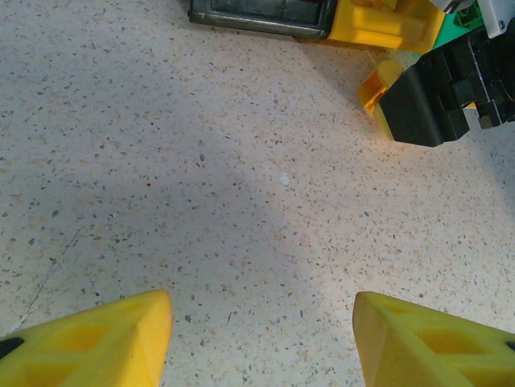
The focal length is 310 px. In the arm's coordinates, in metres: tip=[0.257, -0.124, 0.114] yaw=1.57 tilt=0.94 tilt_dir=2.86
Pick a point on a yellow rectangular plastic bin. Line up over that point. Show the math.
Yellow rectangular plastic bin: pixel (403, 24)
Where the gripper would land: (198, 318)
Offset right in the image ~ 0.159 m
Offset up in the image ~ 0.256 m
Image right, in the arm's axes = (cos(yaw), sin(yaw)) = (cos(1.57), sin(1.57)) = (0.001, 1.000)
Image up, in the arm's axes = (-sin(yaw), cos(yaw)) = (-1.000, 0.001)
Move = offset right * image right + offset up * image up = 0.159 * (0.001, 1.000) + 0.256 * (-1.000, 0.001) = (-0.256, 0.159) m
Target = tip + move = (0.257, -0.124) + (-0.256, 0.159) = (0.001, 0.035) m
Distance to move = sqrt((-0.256)**2 + 0.159**2) = 0.301 m
Lined up before moving (within 0.02 m)? 0.301 >= 0.02, so no
